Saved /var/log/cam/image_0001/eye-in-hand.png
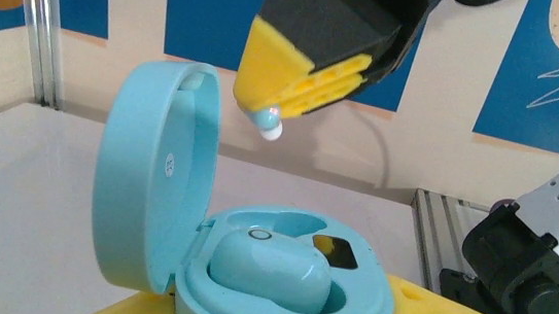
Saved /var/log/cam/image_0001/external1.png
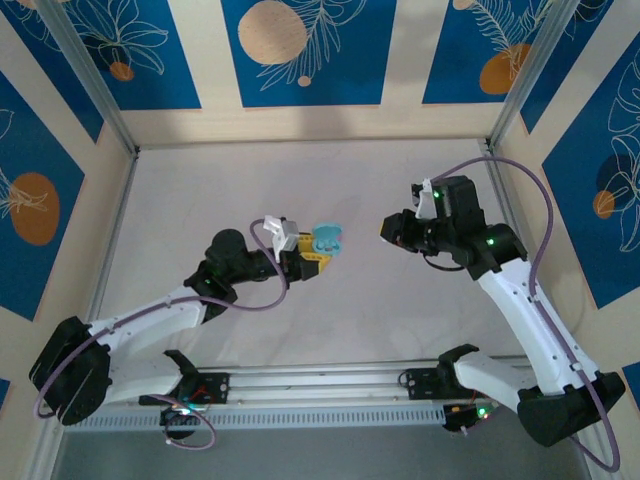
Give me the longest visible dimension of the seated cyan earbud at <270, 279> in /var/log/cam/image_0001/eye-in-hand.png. 2.1 cm.
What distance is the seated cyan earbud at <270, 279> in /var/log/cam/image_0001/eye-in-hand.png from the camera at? 6.5 cm.
